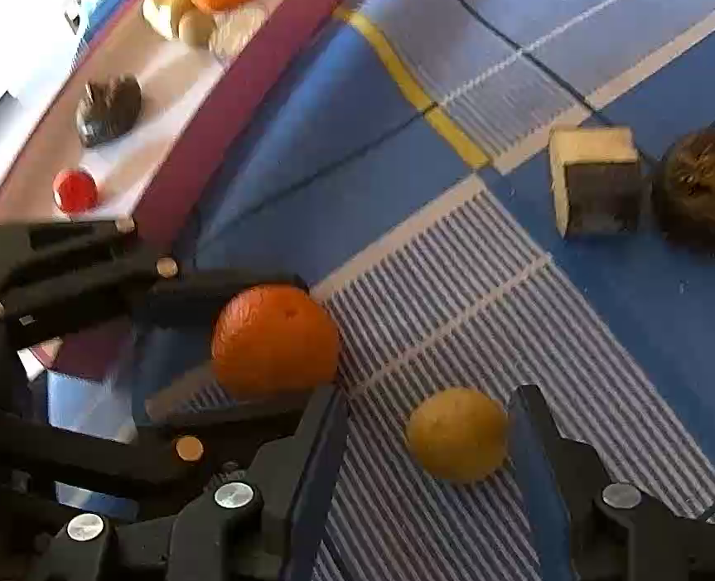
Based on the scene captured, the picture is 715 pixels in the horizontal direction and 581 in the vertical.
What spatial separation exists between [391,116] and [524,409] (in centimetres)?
13.3

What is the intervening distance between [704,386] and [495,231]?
83mm

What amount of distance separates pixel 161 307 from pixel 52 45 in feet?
8.513

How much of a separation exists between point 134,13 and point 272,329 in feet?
1.028

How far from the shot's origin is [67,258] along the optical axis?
157 mm

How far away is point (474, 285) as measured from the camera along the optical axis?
0.158m

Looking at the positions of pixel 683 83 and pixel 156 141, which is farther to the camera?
pixel 156 141

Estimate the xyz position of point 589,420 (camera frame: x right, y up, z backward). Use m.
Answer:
(0.064, -0.038, -0.130)

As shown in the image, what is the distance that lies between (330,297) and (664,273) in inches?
4.33

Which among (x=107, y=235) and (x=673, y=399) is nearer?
(x=673, y=399)

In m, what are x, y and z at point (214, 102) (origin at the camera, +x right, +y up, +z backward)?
(-0.063, 0.079, -0.203)

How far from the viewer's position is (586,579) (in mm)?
62

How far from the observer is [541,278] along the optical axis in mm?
150

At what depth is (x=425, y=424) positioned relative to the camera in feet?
0.420

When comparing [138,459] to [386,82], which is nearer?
[138,459]

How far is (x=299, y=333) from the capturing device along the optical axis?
0.472 ft

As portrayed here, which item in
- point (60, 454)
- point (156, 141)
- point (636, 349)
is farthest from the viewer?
point (156, 141)

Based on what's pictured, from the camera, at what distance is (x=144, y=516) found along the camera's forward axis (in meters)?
0.109

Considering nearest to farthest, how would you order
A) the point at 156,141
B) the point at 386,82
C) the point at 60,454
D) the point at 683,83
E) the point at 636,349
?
1. the point at 60,454
2. the point at 636,349
3. the point at 683,83
4. the point at 386,82
5. the point at 156,141

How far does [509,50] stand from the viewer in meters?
0.187

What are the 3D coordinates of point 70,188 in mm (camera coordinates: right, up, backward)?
(-158, 52, -242)

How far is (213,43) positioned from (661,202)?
20.9cm

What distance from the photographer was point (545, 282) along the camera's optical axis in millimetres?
149
